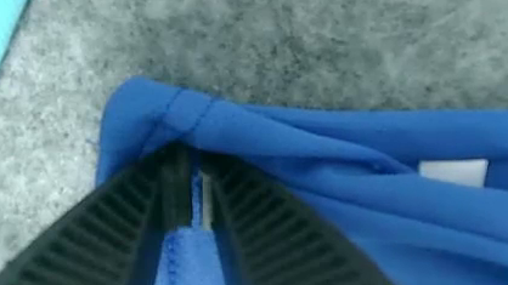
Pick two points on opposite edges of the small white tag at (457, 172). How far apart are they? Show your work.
Actual span ≈ 1.4 cm
Edge pixels: (419, 172), (486, 172)
Apparent span = 486 - 419 = 67 px
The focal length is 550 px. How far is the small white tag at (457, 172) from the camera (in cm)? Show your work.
Distance = focal length × actual span / apparent span = 550 × 1.4 / 67 = 11.5 cm
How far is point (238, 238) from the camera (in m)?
0.10
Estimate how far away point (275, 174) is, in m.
0.12
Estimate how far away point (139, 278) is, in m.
0.10
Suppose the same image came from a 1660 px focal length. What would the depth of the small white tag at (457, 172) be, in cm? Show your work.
Distance = focal length × actual span / apparent span = 1660 × 1.4 / 67 = 34.7 cm
